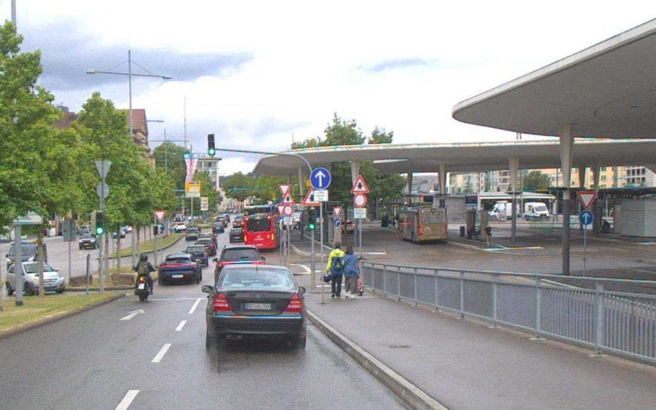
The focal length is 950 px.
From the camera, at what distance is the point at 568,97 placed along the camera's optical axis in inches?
1347

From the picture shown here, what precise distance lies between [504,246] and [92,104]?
41702 millimetres

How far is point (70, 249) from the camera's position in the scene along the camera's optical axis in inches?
1778

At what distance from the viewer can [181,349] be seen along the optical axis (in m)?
15.5

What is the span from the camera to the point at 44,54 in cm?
2428

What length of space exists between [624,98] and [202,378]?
942 inches

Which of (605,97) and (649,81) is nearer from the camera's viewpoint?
(649,81)

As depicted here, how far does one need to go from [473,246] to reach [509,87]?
4212 cm

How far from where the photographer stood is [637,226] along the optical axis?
81479 mm

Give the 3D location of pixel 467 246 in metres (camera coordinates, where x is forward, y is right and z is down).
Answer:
(78.12, 11.29, 3.27)

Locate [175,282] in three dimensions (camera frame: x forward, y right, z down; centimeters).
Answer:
(4415, -718, 347)

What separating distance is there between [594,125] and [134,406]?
126 feet

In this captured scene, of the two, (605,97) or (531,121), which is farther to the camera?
(531,121)

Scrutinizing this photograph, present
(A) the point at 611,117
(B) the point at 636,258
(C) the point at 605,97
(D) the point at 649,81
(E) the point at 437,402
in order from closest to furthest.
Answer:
1. (E) the point at 437,402
2. (D) the point at 649,81
3. (C) the point at 605,97
4. (A) the point at 611,117
5. (B) the point at 636,258

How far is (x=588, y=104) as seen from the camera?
34667 millimetres

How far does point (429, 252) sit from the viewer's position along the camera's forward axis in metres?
72.7

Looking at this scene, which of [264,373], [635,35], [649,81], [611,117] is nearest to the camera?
[264,373]

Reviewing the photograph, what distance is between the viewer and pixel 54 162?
103 ft

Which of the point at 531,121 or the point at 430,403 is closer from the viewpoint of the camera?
the point at 430,403

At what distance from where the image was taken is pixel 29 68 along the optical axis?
962 inches

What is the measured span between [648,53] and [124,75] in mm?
41777

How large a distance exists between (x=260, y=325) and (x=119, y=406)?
5363 mm

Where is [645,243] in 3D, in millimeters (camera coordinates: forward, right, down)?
(74193, 24052, 2845)
